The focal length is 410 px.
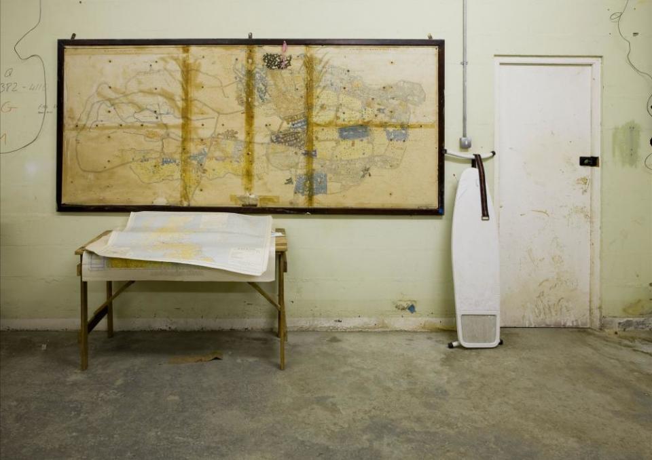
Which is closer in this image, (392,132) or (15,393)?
(15,393)

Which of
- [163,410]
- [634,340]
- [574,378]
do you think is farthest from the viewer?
[634,340]

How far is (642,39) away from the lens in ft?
9.51

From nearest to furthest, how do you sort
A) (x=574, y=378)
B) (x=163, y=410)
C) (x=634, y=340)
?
1. (x=163, y=410)
2. (x=574, y=378)
3. (x=634, y=340)

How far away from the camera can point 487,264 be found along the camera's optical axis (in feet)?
9.04

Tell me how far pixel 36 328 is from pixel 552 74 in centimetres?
410

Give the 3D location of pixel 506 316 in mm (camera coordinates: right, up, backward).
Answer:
(1324, -636, -3031)

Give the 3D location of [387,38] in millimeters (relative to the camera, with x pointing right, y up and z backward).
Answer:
(428, 1336, -2875)

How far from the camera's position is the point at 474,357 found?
8.34 feet

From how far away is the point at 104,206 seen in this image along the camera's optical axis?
2.89m

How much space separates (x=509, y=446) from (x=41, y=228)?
125 inches

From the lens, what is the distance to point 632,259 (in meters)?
2.99

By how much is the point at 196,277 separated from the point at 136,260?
12.8 inches

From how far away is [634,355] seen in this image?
2582 mm

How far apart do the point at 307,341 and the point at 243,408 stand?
0.88 metres

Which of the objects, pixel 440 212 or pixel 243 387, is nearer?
pixel 243 387

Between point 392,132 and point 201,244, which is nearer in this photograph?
point 201,244

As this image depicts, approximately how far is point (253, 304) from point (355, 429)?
4.58ft

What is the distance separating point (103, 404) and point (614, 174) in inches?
138

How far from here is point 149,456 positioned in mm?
1580

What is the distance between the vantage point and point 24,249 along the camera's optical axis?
9.66 ft

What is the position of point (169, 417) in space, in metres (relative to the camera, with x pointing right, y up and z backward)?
(-0.70, -0.84, -1.85)

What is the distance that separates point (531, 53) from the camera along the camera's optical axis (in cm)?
290
